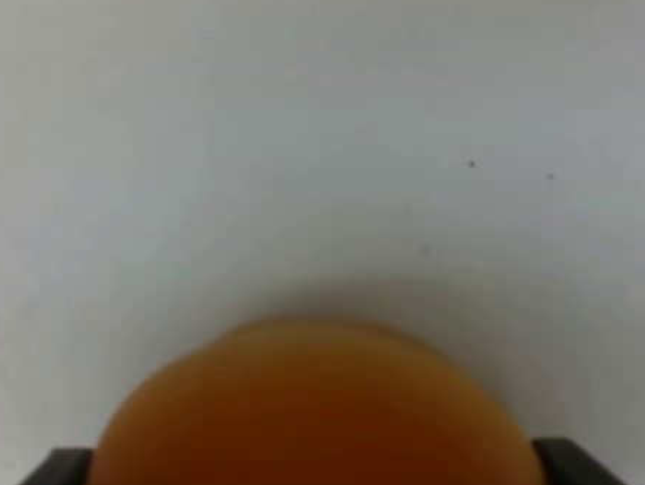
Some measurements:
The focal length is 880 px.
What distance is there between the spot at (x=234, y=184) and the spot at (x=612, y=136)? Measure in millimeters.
60 millimeters.

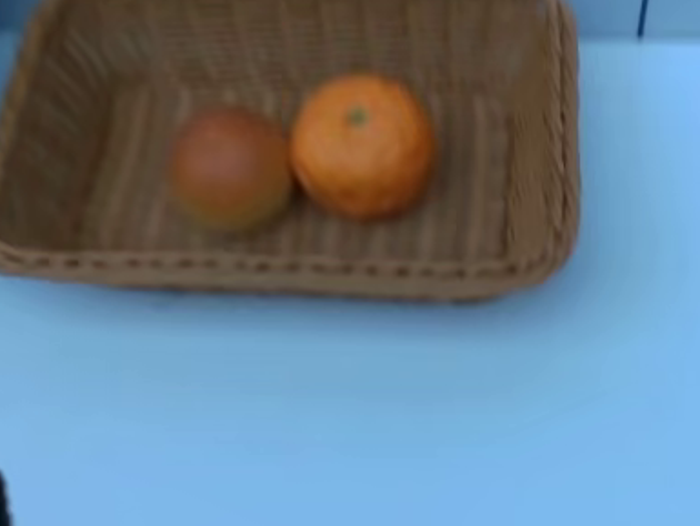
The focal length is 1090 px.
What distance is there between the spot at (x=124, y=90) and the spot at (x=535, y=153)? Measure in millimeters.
257 millimeters.

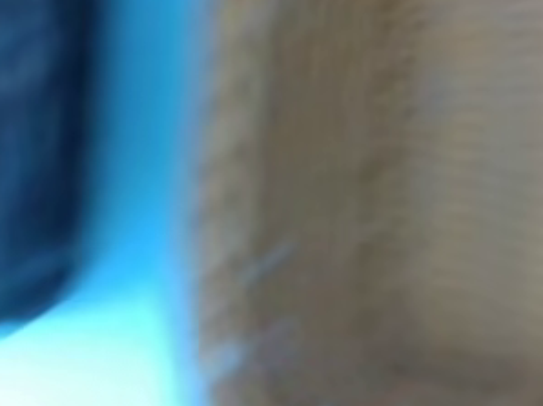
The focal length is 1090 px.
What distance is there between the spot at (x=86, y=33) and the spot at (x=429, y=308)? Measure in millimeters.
128 millimeters.

